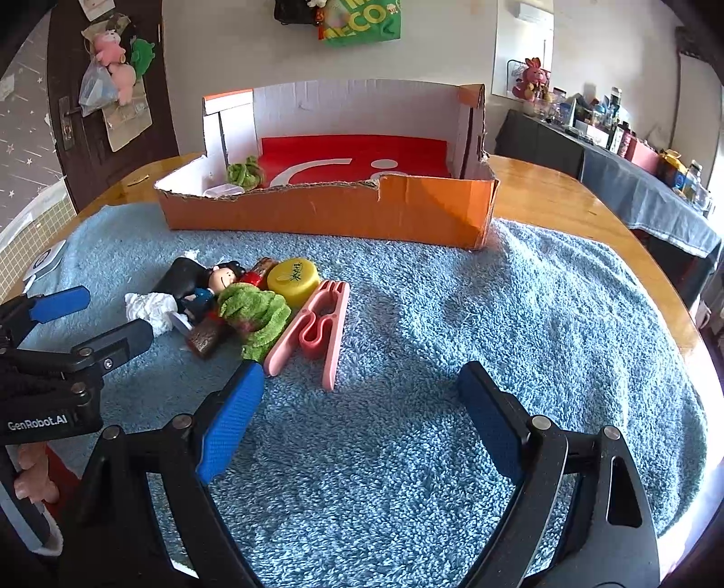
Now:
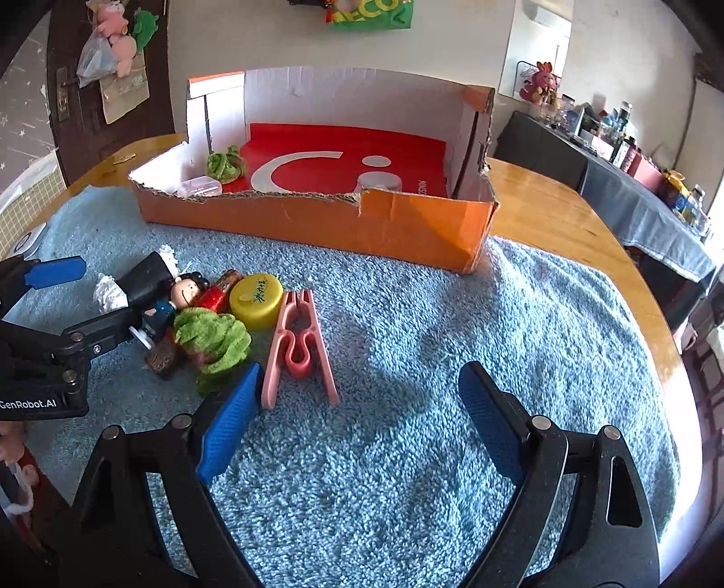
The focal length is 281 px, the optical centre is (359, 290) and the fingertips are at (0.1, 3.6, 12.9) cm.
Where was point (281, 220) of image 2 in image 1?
[307, 213]
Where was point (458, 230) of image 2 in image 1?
[466, 208]
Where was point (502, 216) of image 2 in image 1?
[506, 203]
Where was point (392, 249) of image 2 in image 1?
[409, 233]
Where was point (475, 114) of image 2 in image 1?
[470, 110]
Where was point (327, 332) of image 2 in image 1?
[358, 304]
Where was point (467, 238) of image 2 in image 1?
[475, 215]
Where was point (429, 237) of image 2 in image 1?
[441, 217]
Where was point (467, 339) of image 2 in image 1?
[485, 300]
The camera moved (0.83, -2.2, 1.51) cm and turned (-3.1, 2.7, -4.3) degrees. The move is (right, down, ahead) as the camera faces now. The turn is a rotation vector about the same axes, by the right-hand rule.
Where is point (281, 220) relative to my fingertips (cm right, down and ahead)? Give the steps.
Same point in image 1: (307, 213)
Lens distortion: small
Without the rotation = (307, 213) rotated by (3.1, -2.7, 4.3) degrees = (299, 191)
Shift in y = 191 − 220 = -29 px
Pixels from centre = 191 − 290 = -99 px
Depth = (focal length × move down − pixels from centre × move ahead) ÷ shift = (281 × (-2.2) − (-99) × 1.51) ÷ (-29) = (-618.2 − (-149.49)) ÷ (-29) = -468.71 ÷ (-29) = 16.2 cm
Right of the camera ≈ -4.7 cm
Down from the camera ≈ -4.2 cm
Offset = (right, down, depth) − fingertips = (-4.7, -4.2, 16.2) − (0.1, 3.6, 12.9) = (-4.8, -7.8, 3.3) cm
Between the fingers? no
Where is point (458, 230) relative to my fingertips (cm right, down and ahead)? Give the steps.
Same point in image 1: (466, 208)
Lens distortion: too large to triangulate
Depth ≈ 14.5 cm
Right of the camera ≈ 5.4 cm
Down from the camera ≈ -3.3 cm
Offset = (right, down, depth) − fingertips = (5.4, -3.3, 14.5) − (0.1, 3.6, 12.9) = (5.3, -6.9, 1.6) cm
Between the fingers? no
